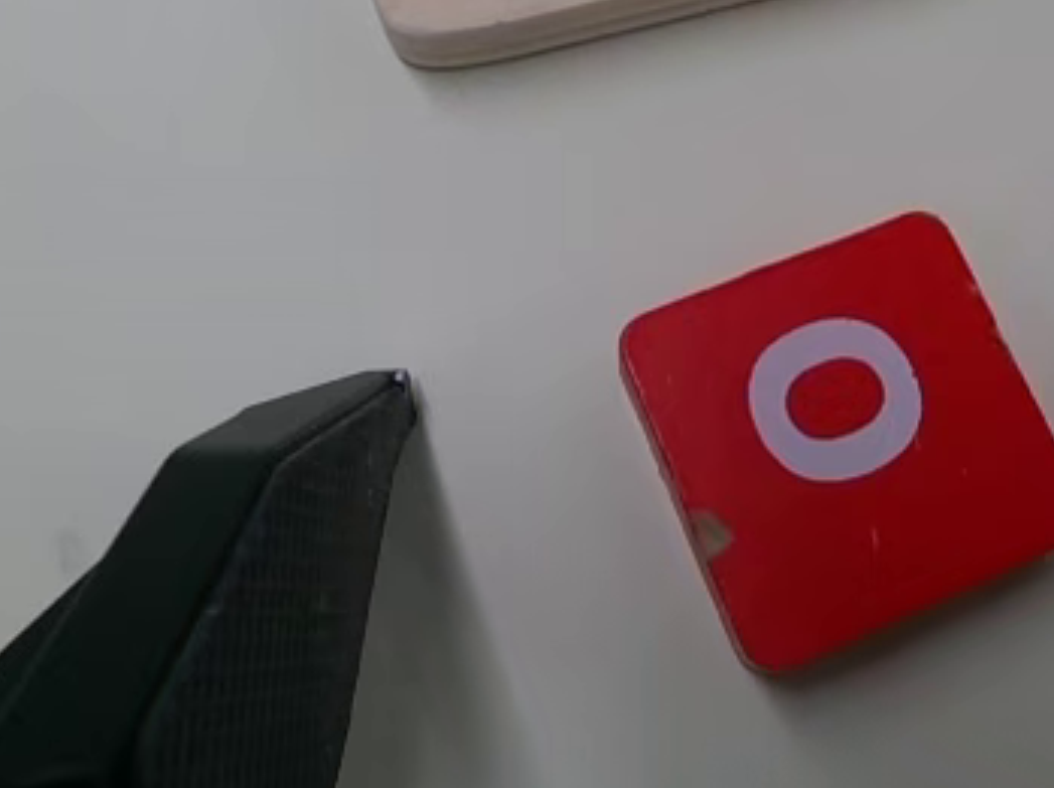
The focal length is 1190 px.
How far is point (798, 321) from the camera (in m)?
0.096
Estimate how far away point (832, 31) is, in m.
0.116
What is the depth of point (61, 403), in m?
0.101
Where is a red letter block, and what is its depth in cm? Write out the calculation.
Position in the image: (859, 448)
Opposite edges: (770, 268), (926, 608)
Size in the image = √((926 − 770)² + (608 − 268)²) = 374 px
Real size ≈ 2.9 cm
Depth = focal length × real size ÷ size in the image = 1190 × 2.9 ÷ 374 = 9.2 cm
